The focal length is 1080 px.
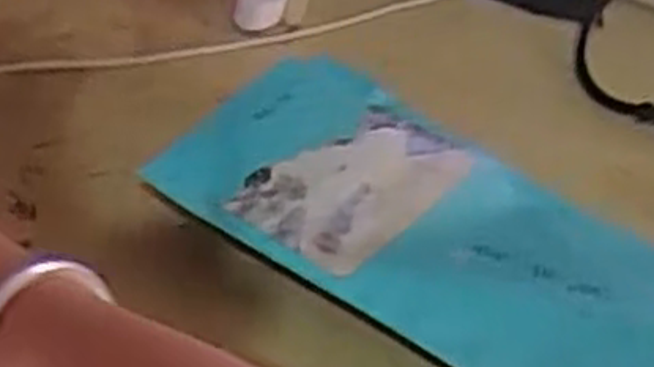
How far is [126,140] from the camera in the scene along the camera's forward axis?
0.567 meters

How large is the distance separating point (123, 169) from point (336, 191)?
0.401 feet

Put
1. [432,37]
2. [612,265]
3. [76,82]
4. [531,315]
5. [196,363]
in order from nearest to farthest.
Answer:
[196,363]
[531,315]
[612,265]
[76,82]
[432,37]

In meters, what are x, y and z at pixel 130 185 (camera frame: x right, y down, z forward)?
(-0.102, 0.000, 0.556)

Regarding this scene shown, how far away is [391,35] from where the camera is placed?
70.3 centimetres

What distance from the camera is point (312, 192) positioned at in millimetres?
500

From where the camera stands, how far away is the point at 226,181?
1.610ft

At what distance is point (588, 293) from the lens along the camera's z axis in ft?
1.654

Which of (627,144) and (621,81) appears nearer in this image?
(627,144)

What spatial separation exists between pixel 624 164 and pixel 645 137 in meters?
0.019

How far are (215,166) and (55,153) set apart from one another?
114 millimetres

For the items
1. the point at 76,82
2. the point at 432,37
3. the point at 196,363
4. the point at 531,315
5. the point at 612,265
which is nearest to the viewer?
the point at 196,363

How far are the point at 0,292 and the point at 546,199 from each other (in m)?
0.379

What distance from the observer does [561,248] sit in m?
0.532

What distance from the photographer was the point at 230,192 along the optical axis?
488 mm

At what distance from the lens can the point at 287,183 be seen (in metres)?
0.498

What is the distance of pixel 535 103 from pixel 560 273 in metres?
0.189

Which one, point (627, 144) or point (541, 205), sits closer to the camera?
point (541, 205)

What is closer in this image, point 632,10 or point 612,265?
point 612,265

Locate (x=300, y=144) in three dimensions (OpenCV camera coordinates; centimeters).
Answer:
(-1.3, -1.9, 52.5)

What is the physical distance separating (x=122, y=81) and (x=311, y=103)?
5.05 inches

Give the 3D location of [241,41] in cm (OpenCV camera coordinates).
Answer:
(-5.0, -8.3, 64.1)

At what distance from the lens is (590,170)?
653 mm
